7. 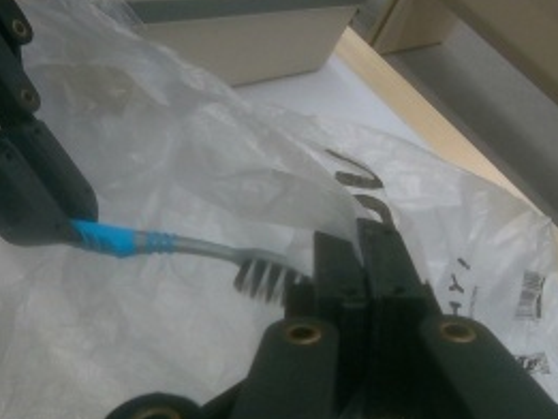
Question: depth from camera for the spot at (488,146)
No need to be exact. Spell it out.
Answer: one hundred seventy-seven centimetres

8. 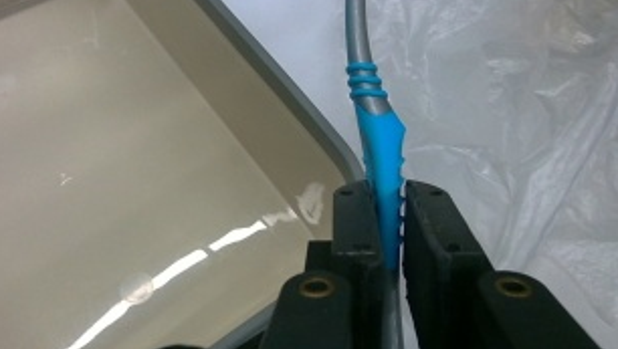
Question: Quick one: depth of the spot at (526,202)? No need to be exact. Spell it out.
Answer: twenty-six centimetres

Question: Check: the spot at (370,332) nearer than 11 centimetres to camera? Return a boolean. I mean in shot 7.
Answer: true

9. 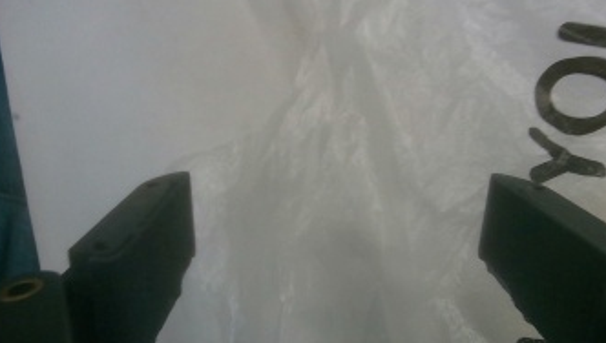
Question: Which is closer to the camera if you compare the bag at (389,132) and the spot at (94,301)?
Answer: the spot at (94,301)

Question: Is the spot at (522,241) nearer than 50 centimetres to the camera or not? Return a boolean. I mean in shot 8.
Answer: true

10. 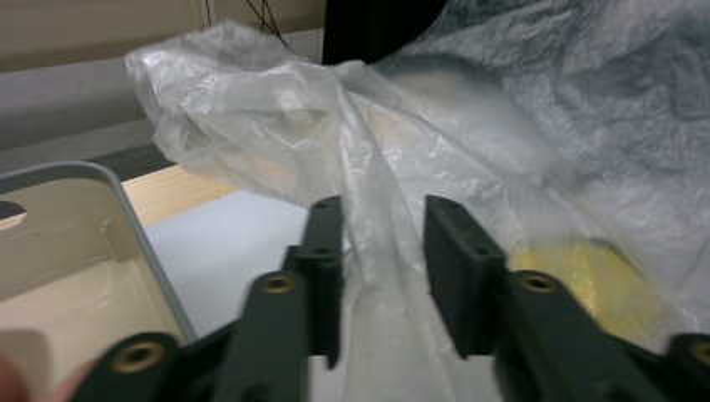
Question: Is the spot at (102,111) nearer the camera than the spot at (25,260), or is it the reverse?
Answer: the spot at (25,260)

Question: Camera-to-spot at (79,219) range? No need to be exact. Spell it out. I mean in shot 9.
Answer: sixteen centimetres

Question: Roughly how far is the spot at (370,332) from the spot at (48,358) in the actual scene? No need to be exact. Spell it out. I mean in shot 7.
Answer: nineteen centimetres

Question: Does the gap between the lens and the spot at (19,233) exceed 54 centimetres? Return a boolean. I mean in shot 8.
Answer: false

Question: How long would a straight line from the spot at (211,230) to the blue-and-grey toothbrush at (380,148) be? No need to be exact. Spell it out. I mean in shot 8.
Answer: sixteen centimetres

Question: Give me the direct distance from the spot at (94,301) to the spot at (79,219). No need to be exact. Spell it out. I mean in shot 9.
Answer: eleven centimetres

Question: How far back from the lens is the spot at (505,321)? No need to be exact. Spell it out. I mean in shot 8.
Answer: six centimetres

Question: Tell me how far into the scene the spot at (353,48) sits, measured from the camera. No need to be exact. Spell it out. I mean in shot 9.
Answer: nineteen centimetres

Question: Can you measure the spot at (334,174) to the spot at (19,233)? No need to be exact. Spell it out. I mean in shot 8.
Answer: seventeen centimetres

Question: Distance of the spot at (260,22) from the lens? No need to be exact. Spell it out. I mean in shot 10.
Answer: one hundred forty-nine centimetres

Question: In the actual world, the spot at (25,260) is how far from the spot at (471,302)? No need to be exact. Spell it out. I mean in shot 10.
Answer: thirty centimetres

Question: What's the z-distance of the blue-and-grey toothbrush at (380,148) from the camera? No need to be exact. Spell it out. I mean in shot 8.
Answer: nine centimetres

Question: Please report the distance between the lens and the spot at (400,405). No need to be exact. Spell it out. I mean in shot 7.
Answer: eight centimetres

